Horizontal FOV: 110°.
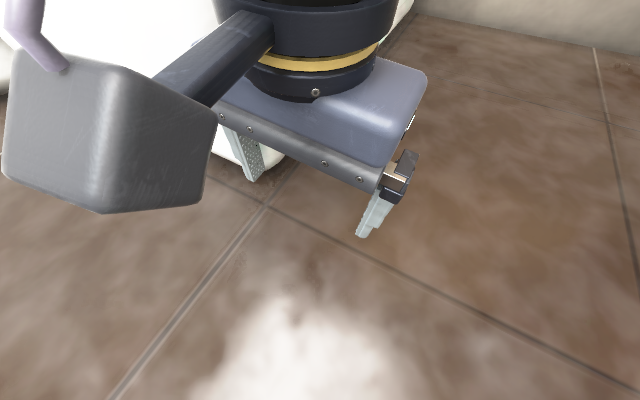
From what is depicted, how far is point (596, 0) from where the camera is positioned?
0.419m

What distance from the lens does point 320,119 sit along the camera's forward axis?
10.0cm

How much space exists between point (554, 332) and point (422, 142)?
0.235m

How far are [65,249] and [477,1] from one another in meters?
0.813

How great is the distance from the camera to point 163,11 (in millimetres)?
145

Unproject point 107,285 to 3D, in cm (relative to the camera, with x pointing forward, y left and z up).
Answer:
(21.3, 19.9, -8.0)

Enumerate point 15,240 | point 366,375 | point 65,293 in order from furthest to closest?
point 15,240 > point 65,293 > point 366,375

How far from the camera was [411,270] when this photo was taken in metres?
0.220

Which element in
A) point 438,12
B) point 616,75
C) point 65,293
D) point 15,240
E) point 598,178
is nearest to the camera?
point 65,293

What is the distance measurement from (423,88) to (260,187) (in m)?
0.211

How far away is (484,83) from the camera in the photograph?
39.2 centimetres

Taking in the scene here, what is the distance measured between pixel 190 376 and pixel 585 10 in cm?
82.6

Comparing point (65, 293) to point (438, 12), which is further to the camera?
point (438, 12)

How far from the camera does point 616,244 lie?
235mm

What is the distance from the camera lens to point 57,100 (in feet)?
0.114

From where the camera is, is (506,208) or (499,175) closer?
(506,208)

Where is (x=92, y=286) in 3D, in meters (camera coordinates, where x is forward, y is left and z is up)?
(0.212, 0.213, -0.081)

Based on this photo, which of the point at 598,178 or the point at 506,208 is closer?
the point at 506,208

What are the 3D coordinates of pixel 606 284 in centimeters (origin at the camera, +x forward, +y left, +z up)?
(21.3, -26.9, -7.9)

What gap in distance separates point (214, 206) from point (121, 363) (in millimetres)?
150

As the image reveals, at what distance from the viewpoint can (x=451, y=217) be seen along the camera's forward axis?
0.825 feet

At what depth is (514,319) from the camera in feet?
0.648

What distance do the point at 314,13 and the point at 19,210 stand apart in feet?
1.292
